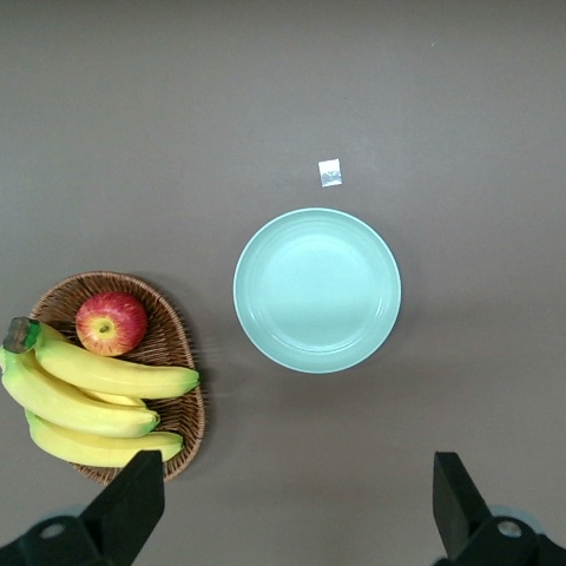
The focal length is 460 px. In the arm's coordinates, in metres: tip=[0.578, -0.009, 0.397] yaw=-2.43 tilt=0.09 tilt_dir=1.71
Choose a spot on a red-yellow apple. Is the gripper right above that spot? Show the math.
Red-yellow apple: pixel (111, 318)
Going straight down, the gripper lands at: (336, 285)
Gap right in the picture ≈ -0.251 m
Gap up in the picture ≈ -0.024 m
Picture right, in the arm's axes = (cos(yaw), sin(yaw)) = (cos(-2.43), sin(-2.43)) = (-0.757, -0.653)
Picture up, in the arm's axes = (-sin(yaw), cos(yaw)) = (0.653, -0.757)
Move = gap right * picture right + gap up * picture up = -0.251 * (-0.757, -0.653) + (-0.024) * (0.653, -0.757) = (0.174, 0.182) m
Target = tip + move = (0.578, -0.009) + (0.174, 0.182) = (0.752, 0.173) m
Length of the move = sqrt(0.174^2 + 0.182^2) = 0.252 m
Lined up (within 0.02 m)? 0.252 >= 0.02, so no
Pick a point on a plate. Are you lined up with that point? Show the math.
Plate: pixel (316, 277)
Going straight down, the gripper lands at: (336, 285)
Gap right in the picture ≈ -0.024 m
Gap up in the picture ≈ 0.010 m
Picture right, in the arm's axes = (cos(yaw), sin(yaw)) = (cos(-2.43), sin(-2.43)) = (-0.757, -0.653)
Picture up, in the arm's axes = (-sin(yaw), cos(yaw)) = (0.653, -0.757)
Move = gap right * picture right + gap up * picture up = -0.024 * (-0.757, -0.653) + 0.010 * (0.653, -0.757) = (0.025, 0.008) m
Target = tip + move = (0.578, -0.009) + (0.025, 0.008) = (0.603, -0.001) m
Length of the move = sqrt(0.025^2 + 0.008^2) = 0.026 m
Lined up (within 0.02 m)? 0.026 >= 0.02, so no
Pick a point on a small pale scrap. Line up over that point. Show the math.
Small pale scrap: pixel (329, 168)
Going straight down, the gripper lands at: (336, 285)
Gap right in the picture ≈ -0.005 m
Gap up in the picture ≈ 0.141 m
Picture right, in the arm's axes = (cos(yaw), sin(yaw)) = (cos(-2.43), sin(-2.43)) = (-0.757, -0.653)
Picture up, in the arm's axes = (-sin(yaw), cos(yaw)) = (0.653, -0.757)
Move = gap right * picture right + gap up * picture up = -0.005 * (-0.757, -0.653) + 0.141 * (0.653, -0.757) = (0.096, -0.103) m
Target = tip + move = (0.578, -0.009) + (0.096, -0.103) = (0.674, -0.112) m
Length of the move = sqrt(0.096^2 + (-0.103)^2) = 0.141 m
Already lined up (within 0.02 m)? 0.141 >= 0.02, so no
